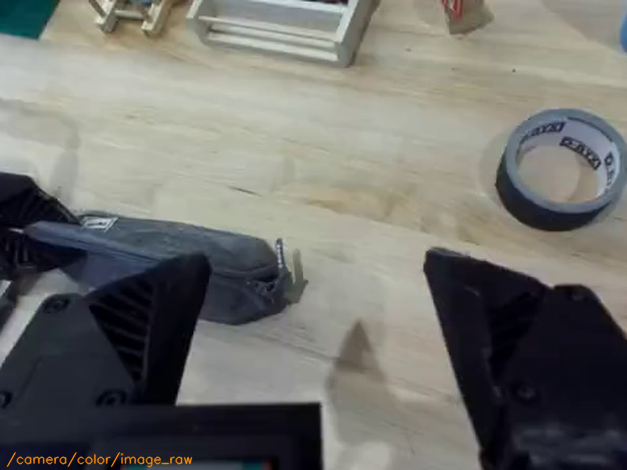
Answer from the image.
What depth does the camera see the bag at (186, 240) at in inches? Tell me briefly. It's about 15.8 inches away.
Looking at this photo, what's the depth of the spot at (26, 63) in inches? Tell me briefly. Around 24.0 inches.
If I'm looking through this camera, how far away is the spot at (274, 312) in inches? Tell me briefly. It's 17.2 inches away.
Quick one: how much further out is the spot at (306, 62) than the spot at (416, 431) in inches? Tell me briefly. 5.3 inches, approximately.
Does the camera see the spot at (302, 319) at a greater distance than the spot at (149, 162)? no
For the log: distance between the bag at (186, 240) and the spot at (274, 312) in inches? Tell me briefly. Straight line: 4.1 inches.
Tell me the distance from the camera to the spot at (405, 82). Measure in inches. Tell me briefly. Estimated at 19.2 inches.
